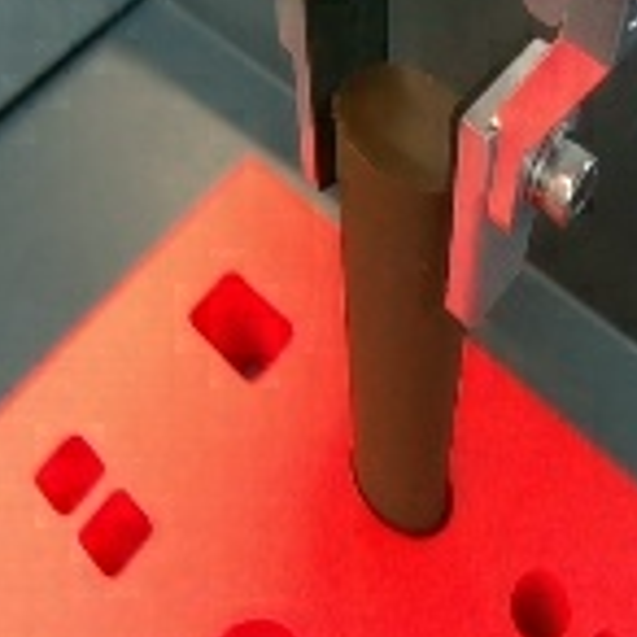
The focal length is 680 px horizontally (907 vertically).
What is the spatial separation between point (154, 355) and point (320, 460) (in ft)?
0.228

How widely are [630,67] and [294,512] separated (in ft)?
0.583

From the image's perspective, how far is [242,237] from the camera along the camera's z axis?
0.275m

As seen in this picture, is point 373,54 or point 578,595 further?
point 578,595

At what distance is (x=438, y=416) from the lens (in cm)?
18.0

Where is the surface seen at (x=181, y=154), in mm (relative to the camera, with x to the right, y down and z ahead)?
(-72, -64, 368)

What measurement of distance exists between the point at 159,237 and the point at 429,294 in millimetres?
222

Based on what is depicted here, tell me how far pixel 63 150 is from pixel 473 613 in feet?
0.930

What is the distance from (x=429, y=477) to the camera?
19.8cm

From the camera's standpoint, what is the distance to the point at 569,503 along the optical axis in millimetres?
216

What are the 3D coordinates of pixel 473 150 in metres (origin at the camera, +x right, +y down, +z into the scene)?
(0.026, -0.021, 0.111)

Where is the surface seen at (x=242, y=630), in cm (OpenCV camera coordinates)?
(-2.3, 7.2, 21.0)

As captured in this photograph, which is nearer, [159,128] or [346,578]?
[346,578]

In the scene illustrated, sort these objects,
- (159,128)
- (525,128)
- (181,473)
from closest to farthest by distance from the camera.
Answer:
(525,128) < (181,473) < (159,128)

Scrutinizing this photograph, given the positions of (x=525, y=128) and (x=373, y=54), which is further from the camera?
(x=373, y=54)

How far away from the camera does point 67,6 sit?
40.6 centimetres

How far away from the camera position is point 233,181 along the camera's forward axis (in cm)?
28.8

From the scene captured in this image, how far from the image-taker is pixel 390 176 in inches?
5.04

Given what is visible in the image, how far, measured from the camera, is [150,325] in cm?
25.9

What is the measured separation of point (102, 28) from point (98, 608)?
29.2cm

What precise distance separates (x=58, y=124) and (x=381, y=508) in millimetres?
266

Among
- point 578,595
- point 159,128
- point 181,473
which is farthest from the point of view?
point 159,128

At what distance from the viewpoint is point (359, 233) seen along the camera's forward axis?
143mm
